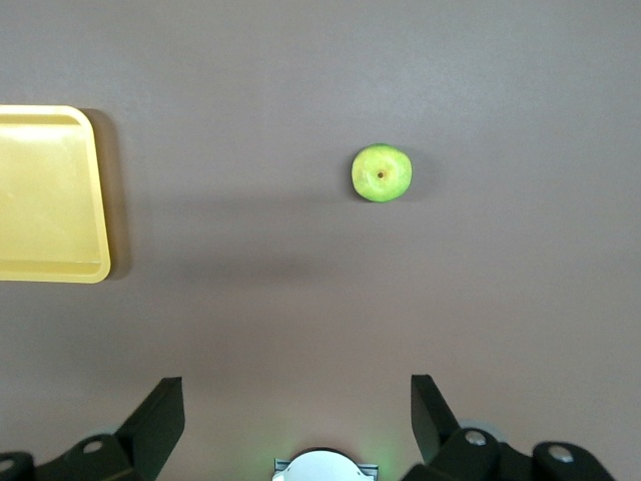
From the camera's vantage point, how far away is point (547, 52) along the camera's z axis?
1.631 feet

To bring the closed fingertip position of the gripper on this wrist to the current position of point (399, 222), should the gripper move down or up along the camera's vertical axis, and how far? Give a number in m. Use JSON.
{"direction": "up", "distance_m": 0.088}

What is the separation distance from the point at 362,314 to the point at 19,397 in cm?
65.6

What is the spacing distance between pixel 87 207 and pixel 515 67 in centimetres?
64.9

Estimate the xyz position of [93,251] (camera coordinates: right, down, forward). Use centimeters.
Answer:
(-36.6, 1.4, 61.5)

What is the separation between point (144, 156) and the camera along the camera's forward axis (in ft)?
1.885

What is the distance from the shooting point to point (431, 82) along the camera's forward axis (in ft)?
1.700

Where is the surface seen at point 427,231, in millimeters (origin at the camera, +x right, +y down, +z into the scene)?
(154, -15, 572)

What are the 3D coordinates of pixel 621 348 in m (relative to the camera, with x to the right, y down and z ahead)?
(0.464, 0.165, 0.596)

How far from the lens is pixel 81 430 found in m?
0.723

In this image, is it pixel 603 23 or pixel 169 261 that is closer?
pixel 603 23

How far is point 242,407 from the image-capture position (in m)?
0.680

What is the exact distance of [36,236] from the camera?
616mm

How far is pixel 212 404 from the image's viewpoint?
68.3 centimetres

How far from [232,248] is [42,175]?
0.311 metres

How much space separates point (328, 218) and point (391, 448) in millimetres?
425

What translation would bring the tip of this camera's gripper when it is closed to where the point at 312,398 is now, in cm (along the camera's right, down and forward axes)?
(-0.6, 20.8, 49.9)

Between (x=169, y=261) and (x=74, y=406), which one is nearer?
(x=169, y=261)

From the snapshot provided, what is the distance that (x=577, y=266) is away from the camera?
568 millimetres

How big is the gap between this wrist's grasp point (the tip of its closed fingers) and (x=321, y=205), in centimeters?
42.6

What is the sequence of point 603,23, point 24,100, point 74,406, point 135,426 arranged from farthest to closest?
point 74,406 → point 24,100 → point 603,23 → point 135,426

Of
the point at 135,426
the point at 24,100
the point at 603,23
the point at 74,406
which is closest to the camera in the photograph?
the point at 135,426

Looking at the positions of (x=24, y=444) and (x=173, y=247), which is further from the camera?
(x=24, y=444)

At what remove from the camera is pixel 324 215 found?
578 mm

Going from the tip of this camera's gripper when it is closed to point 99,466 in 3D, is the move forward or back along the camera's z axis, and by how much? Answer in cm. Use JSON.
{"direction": "back", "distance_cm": 6.8}

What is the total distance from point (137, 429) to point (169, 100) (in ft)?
1.747

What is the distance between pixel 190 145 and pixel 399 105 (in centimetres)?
30.3
